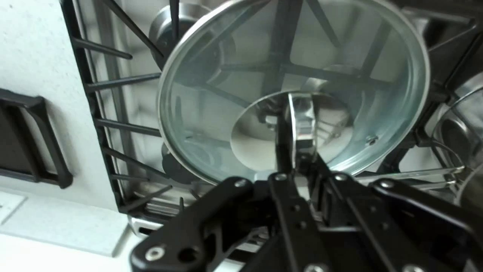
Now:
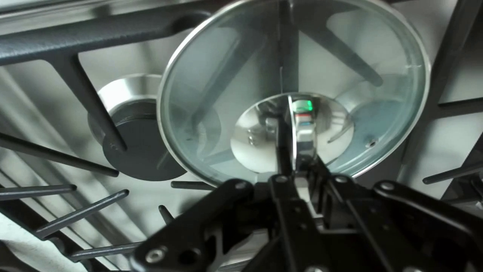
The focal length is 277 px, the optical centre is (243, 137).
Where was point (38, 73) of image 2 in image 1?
out of view
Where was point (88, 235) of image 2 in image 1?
[109, 116]
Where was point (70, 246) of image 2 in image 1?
[98, 113]
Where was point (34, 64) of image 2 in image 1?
out of view
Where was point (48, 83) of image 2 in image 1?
out of view
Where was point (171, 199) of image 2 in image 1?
hidden
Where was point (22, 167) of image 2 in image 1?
[97, 39]
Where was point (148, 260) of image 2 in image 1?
on the gripper
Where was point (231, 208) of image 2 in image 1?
on the gripper
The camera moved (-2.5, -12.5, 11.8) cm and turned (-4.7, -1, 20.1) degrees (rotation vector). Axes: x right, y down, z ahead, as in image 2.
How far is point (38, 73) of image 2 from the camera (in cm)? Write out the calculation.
Same point in image 1: out of view, so can't triangulate
Depth by eye ≈ 24.1 cm
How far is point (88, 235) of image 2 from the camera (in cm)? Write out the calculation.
Same point in image 1: (109, 116)
Lens distortion: small
With the camera's turn undone = (109, 116) rotated by (4.7, 1, -20.1) degrees = (112, 140)
Shift in y = 140 - 235 = -95 px
Pixels from centre = 140 - 137 = 3 px
Depth = (focal length * move down - pixels from centre * move ahead) / shift = (277 * (-12.5) - 3 * 11.8) / (-95) = (-3462.5 - 35.4) / (-95) = -3497.9 / (-95) = 36.8 cm
